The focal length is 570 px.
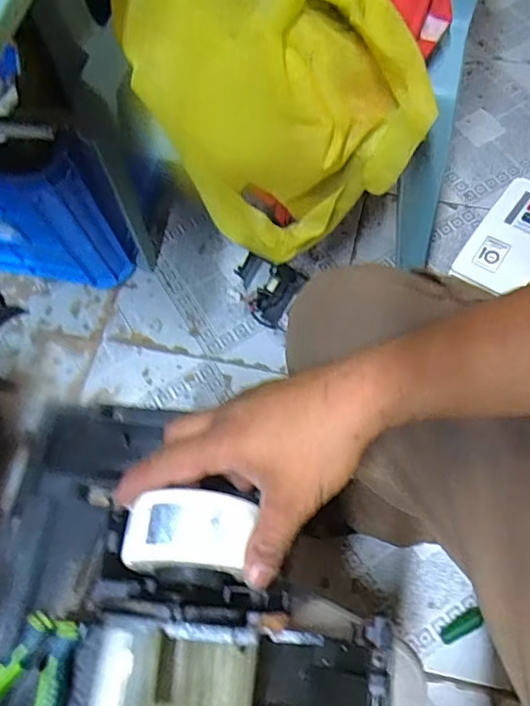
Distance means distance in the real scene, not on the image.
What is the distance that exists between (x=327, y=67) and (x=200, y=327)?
1.777ft

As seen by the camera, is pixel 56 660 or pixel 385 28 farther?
pixel 385 28

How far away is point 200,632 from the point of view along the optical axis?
304 mm

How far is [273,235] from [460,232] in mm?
517

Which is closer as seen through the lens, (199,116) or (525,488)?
(525,488)

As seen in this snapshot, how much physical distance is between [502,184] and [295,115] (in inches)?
27.41

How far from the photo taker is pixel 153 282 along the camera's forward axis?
3.517 feet

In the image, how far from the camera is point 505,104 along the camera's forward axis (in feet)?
3.826

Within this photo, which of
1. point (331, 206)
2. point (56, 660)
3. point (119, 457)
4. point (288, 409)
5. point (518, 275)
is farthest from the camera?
point (518, 275)

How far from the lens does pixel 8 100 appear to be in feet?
3.061

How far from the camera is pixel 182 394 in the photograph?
97.8 centimetres

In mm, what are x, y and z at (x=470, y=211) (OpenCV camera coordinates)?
(396, -273, 1074)

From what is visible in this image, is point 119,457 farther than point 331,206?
No

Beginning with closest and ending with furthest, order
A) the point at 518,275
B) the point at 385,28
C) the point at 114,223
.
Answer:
the point at 385,28 → the point at 518,275 → the point at 114,223

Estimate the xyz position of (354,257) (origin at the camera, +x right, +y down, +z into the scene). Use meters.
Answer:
(0.168, -0.177, 1.053)

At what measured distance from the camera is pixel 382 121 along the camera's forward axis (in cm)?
60.6

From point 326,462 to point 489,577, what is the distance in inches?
5.16

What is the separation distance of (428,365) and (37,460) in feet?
1.053

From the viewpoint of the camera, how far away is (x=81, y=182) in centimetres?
87.7

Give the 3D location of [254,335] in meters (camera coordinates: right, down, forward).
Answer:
(-0.016, -0.030, 1.004)

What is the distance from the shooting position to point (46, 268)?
1075mm

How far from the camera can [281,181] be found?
630 mm

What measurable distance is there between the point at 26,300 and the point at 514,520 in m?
0.968
